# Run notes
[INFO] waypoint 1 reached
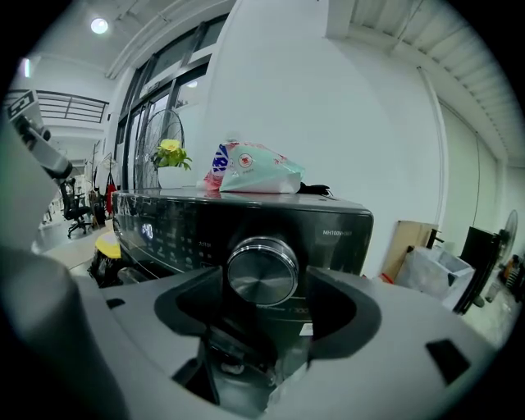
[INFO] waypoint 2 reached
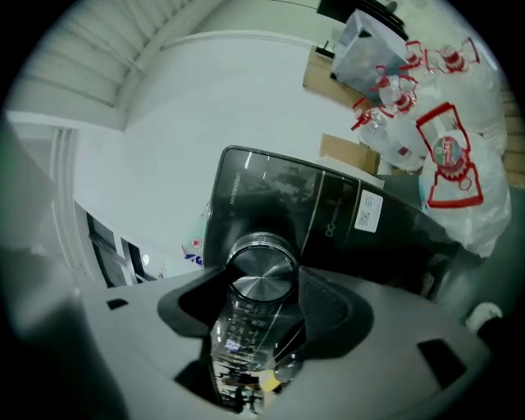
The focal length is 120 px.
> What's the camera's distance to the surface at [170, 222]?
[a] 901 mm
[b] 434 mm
[a] 901 mm
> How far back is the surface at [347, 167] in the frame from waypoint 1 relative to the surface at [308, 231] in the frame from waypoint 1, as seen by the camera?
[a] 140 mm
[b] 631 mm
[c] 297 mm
[b] 631 mm
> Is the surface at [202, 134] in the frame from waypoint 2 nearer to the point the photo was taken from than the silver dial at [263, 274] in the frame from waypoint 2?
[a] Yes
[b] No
[b] No
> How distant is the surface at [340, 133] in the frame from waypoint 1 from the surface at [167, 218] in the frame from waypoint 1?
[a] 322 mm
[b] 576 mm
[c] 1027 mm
[c] 1027 mm
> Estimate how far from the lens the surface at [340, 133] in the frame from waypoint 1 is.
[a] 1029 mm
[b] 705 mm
[b] 705 mm
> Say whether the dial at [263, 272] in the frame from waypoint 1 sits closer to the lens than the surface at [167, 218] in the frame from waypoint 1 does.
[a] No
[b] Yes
[b] Yes
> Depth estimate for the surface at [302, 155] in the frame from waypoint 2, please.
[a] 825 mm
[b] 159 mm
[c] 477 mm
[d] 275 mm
[a] 825 mm
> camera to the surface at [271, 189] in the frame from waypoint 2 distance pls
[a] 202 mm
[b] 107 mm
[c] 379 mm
[b] 107 mm
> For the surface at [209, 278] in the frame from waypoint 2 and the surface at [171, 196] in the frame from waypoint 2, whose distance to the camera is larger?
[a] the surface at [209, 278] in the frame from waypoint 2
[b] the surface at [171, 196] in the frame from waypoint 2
[b] the surface at [171, 196] in the frame from waypoint 2
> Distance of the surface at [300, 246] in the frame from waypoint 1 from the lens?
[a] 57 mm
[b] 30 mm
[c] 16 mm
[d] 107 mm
[d] 107 mm
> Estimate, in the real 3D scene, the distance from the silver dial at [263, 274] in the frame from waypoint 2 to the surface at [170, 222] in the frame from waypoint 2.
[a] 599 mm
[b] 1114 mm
[b] 1114 mm
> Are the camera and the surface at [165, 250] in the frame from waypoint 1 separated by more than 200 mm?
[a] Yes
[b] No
[b] No
